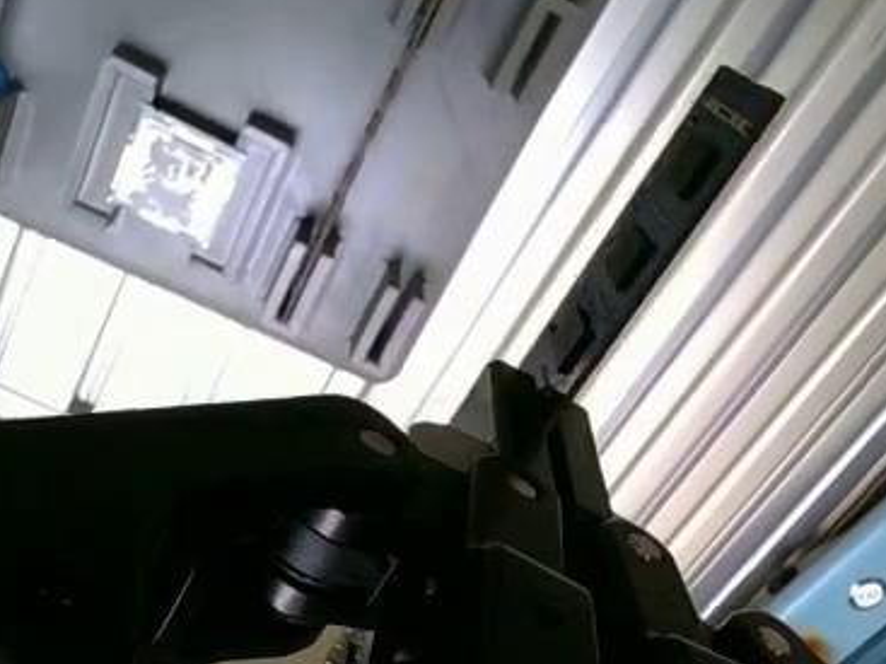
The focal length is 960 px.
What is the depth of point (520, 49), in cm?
30.6
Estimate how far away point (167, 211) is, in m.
0.329
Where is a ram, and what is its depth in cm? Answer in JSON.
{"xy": [662, 216], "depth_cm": 13.7}
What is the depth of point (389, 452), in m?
0.109
